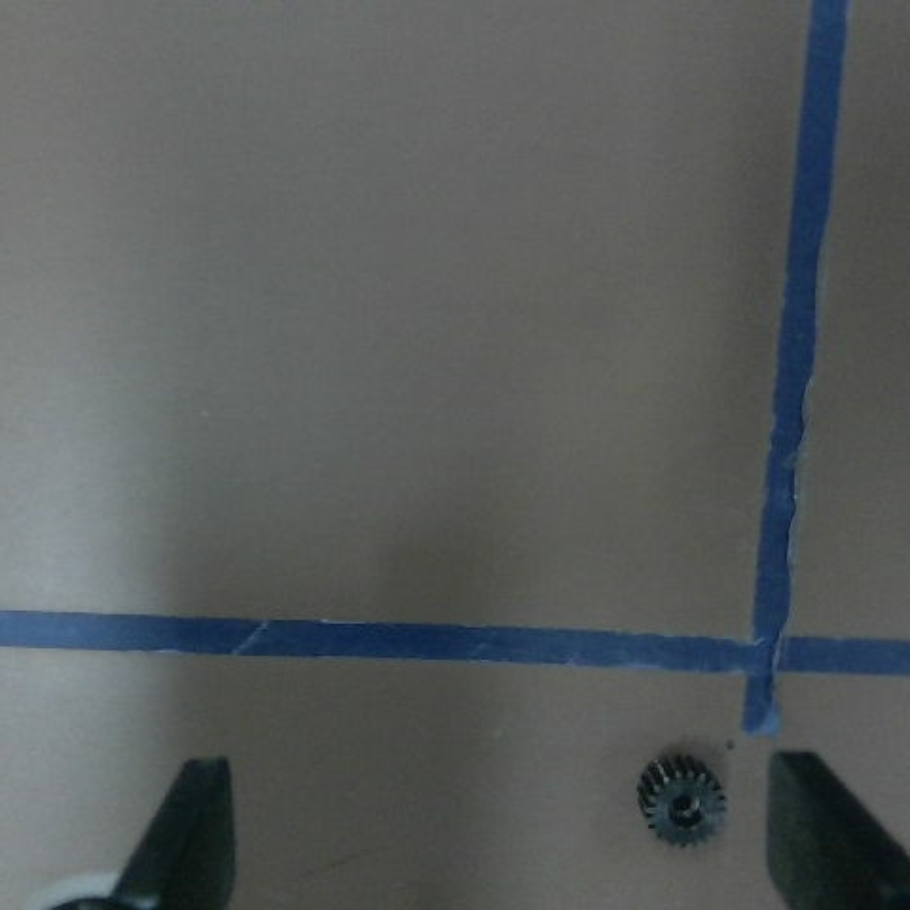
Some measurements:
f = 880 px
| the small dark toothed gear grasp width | 2.2 cm |
